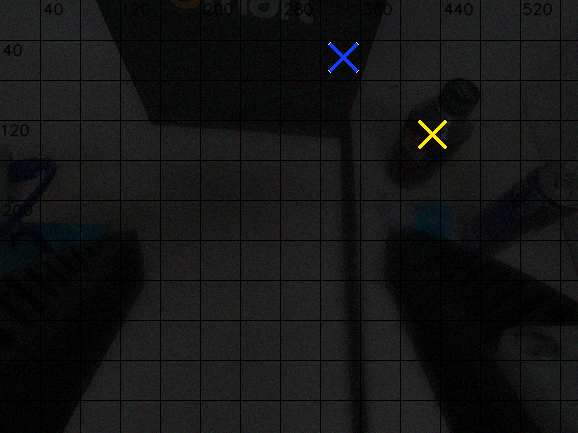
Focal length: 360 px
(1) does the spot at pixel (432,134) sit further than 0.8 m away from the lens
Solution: No.
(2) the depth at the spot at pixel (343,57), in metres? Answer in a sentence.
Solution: It's about 0.418 m away.
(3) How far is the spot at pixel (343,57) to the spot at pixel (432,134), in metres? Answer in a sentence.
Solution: I get 0.138 m.
